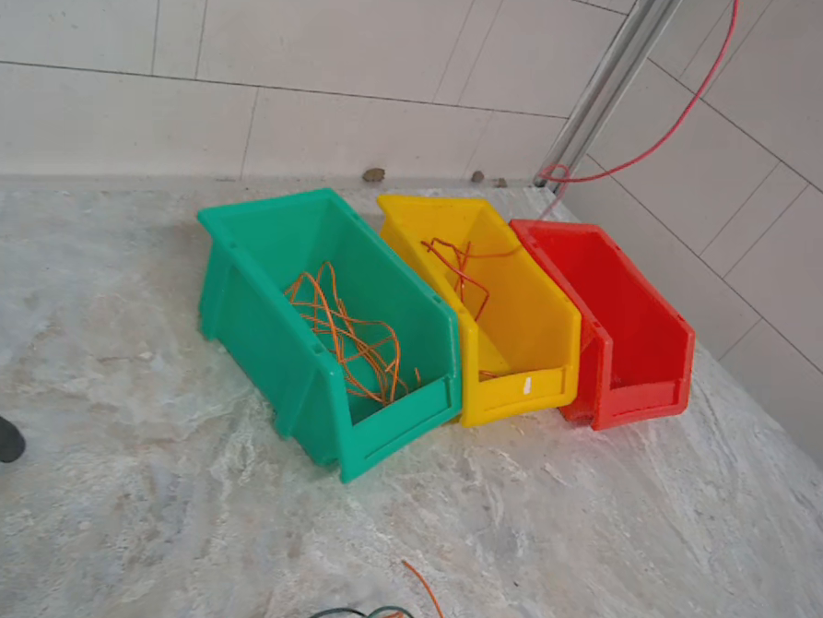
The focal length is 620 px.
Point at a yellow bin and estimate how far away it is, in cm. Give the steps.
Position in the image: (513, 292)
Endpoints: (449, 198), (537, 409)
Span in pixels = √((537 - 449)² + (409 - 198)²) = 229 px
Physical span ≈ 18.2 cm
Distance from the camera = focal length · physical span / span in pixels = 620 · 18.2 / 229 = 49.3 cm
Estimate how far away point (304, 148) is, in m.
0.623
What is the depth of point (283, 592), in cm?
33.5
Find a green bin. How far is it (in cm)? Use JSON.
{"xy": [274, 239], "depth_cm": 44.3}
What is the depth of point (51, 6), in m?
0.427
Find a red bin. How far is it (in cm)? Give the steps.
Position in the image: (637, 338)
Endpoints: (587, 224), (641, 419)
Span in pixels = √((641 - 587)² + (419 - 224)²) = 202 px
Physical span ≈ 18.6 cm
Distance from the camera = focal length · physical span / span in pixels = 620 · 18.6 / 202 = 57.1 cm
